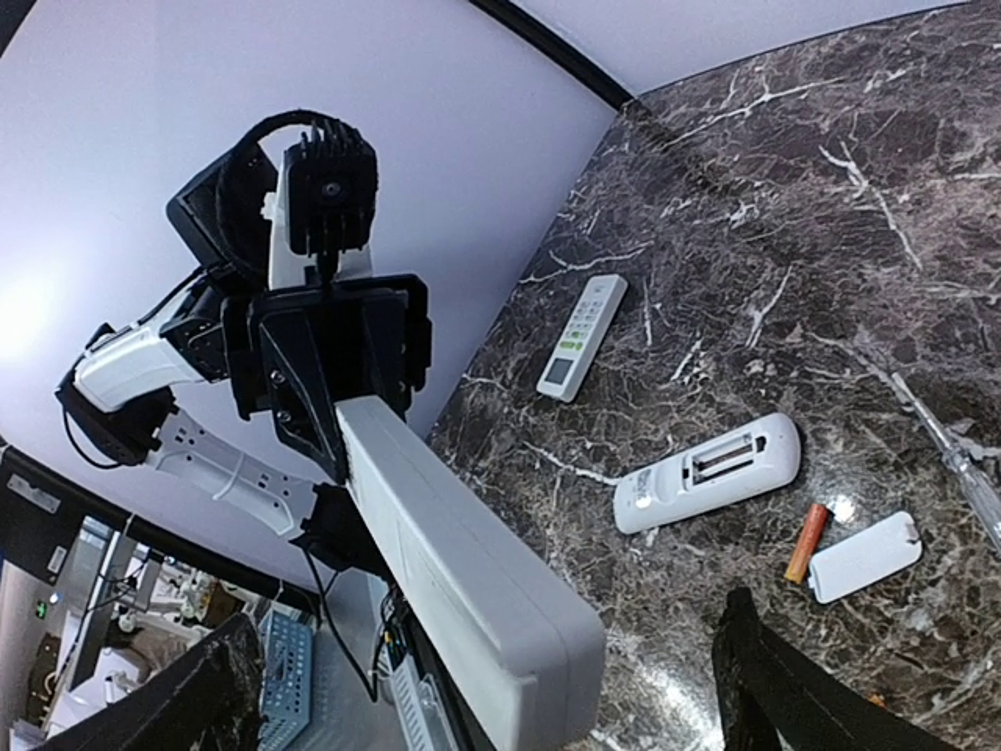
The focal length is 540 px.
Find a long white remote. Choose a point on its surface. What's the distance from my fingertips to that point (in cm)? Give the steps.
Where the fingertips would meet: pixel (487, 648), depth ≈ 9.4 cm
Long white remote: pixel (599, 301), depth ≈ 52.3 cm
Forward = object depth - fingertip depth = 52.3 - 9.4 = 42.9 cm
Right of the fingertips ≈ 11.3 cm
Down from the fingertips ≈ -12.7 cm
Total distance = √(forward² + right² + down²) = √(42.9² + 11.3² + (-12.7)²) = 46.1 cm
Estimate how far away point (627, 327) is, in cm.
49.1
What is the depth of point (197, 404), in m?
0.701
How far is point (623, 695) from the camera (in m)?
0.292
